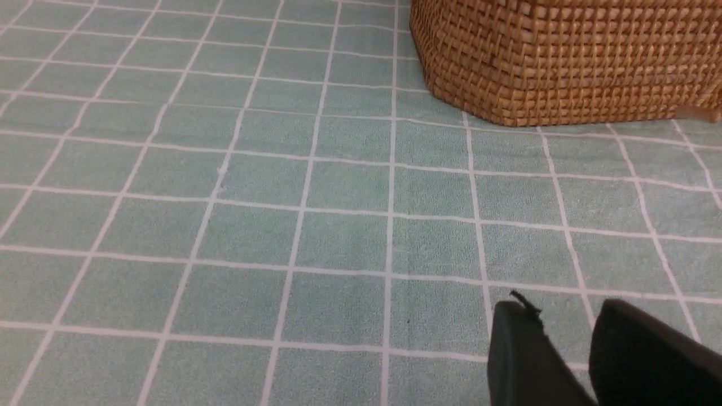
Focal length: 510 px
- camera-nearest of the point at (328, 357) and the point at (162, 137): the point at (328, 357)
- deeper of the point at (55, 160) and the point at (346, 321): the point at (55, 160)
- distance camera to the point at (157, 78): 34.1 centimeters
